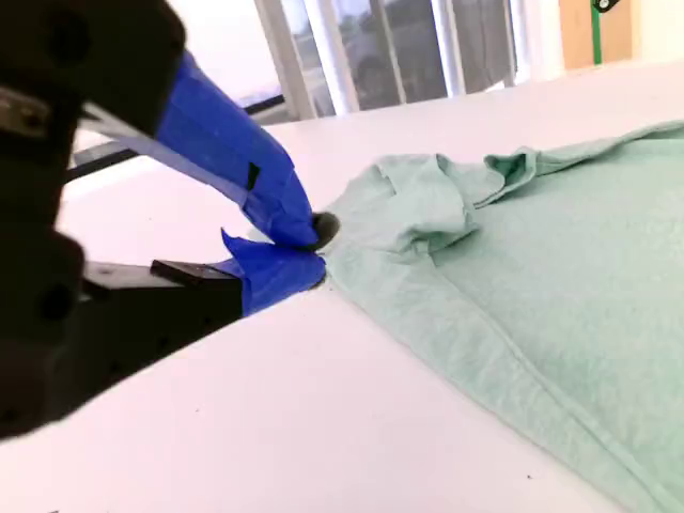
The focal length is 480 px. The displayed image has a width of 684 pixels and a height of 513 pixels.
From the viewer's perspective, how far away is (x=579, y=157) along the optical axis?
32.0 centimetres

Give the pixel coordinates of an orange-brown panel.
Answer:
[616,42]
